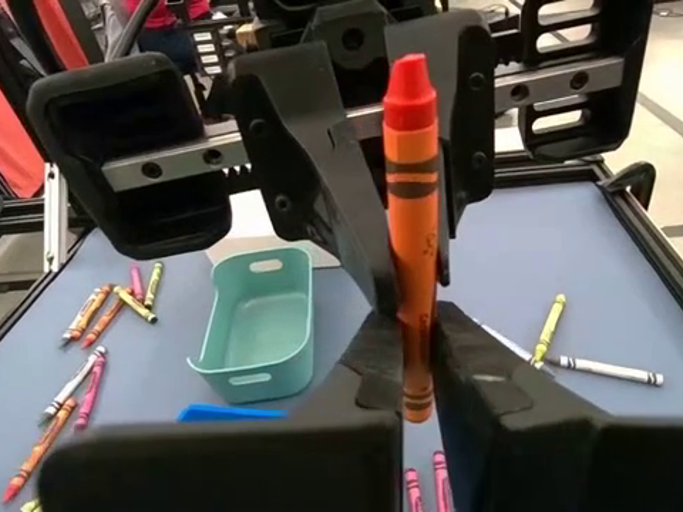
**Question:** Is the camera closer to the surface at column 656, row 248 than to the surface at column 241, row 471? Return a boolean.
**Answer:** False

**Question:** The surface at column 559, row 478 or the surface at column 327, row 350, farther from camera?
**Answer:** The surface at column 327, row 350.

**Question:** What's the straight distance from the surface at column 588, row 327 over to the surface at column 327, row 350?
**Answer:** 245 millimeters.

